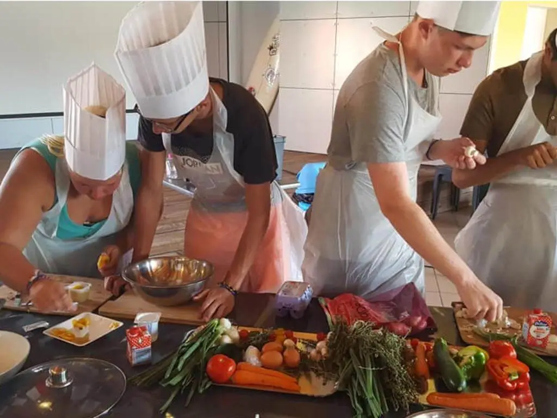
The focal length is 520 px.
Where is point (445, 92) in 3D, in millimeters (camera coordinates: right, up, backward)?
(1508, 1052, -4727)

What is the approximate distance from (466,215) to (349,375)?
393 cm

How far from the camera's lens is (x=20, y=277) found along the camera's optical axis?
1337 mm

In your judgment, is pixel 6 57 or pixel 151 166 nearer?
pixel 151 166

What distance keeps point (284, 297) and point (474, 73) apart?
388cm

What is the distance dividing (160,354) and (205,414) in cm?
24

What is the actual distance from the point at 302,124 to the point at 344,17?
1.22 metres

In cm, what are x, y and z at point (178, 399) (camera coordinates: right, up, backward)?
(-19, -37, -102)

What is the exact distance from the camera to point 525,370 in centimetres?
106

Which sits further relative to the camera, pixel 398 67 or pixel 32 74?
pixel 32 74

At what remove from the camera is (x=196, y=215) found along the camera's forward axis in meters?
1.86

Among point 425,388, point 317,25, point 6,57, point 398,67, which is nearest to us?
point 425,388

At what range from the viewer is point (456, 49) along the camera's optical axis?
121cm

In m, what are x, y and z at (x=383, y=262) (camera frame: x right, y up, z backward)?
(0.30, -0.15, -1.51)

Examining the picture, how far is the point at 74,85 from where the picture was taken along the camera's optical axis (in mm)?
1415

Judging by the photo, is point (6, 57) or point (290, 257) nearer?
point (290, 257)

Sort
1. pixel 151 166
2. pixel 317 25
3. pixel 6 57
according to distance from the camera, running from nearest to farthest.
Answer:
pixel 151 166
pixel 6 57
pixel 317 25

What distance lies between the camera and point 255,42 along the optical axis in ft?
20.5

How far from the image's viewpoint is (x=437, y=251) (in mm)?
1165

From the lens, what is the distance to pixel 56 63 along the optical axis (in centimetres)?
495

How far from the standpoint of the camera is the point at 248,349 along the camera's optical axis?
113 centimetres

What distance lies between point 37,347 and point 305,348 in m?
0.62

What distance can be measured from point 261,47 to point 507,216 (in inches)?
198
